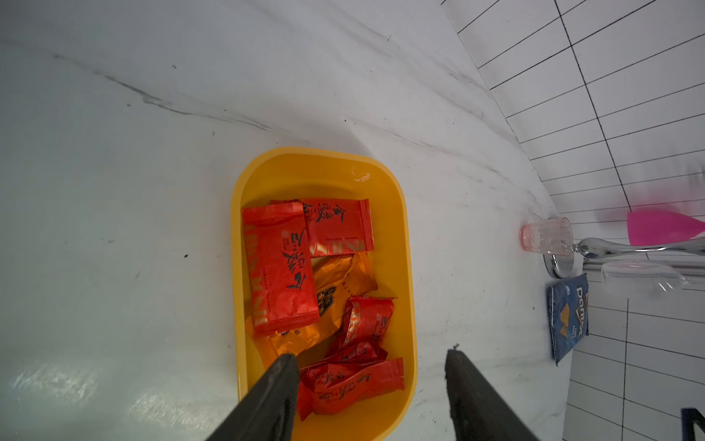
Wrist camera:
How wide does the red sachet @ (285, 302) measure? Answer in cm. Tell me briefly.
The breadth of the red sachet @ (285, 302) is about 5.1 cm.
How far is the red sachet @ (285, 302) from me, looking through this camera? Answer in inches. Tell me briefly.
From the lens, the red sachet @ (285, 302) is about 8.2 in away.
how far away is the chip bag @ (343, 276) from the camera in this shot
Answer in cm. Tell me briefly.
From the viewpoint of this photo, the chip bag @ (343, 276) is 25.6 cm away.
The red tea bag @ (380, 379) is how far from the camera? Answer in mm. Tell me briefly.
The red tea bag @ (380, 379) is at a depth of 232 mm.
